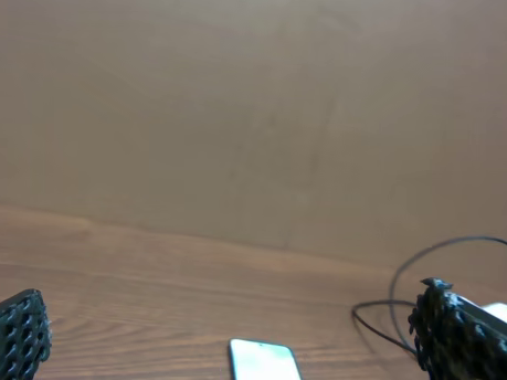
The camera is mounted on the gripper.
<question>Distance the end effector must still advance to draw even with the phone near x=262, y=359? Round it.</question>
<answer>0.20 m.</answer>
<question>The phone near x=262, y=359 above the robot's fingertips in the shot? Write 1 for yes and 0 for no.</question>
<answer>0.</answer>
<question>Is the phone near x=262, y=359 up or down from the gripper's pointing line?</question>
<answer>Down.</answer>
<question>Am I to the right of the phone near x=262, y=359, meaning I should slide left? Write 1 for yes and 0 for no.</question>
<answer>0</answer>
